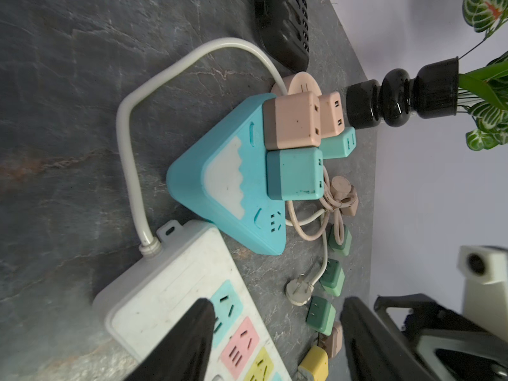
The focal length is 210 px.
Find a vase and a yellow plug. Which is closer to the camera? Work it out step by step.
Vase: pixel (427, 94), depth ≈ 37.1 cm
Yellow plug: pixel (313, 363), depth ≈ 30.6 cm
Depths: 30.6 < 37.1
Answer: yellow plug
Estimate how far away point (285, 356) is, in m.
0.280
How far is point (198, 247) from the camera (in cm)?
14.5
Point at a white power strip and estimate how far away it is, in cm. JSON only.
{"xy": [141, 304], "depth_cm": 11.9}
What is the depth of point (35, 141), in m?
0.107
